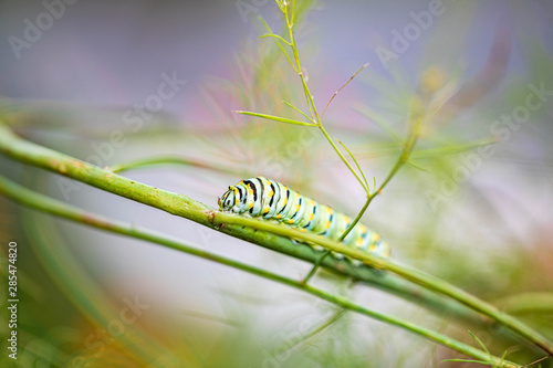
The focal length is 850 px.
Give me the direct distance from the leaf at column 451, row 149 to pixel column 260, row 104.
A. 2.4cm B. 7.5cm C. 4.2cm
B.
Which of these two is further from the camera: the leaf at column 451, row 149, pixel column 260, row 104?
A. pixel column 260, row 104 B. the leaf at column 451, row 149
A.
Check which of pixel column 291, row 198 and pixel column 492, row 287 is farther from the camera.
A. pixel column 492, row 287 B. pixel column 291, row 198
A.
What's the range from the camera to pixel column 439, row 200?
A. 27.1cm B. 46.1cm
A.
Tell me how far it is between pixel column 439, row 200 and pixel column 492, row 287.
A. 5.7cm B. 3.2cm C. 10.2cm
B.
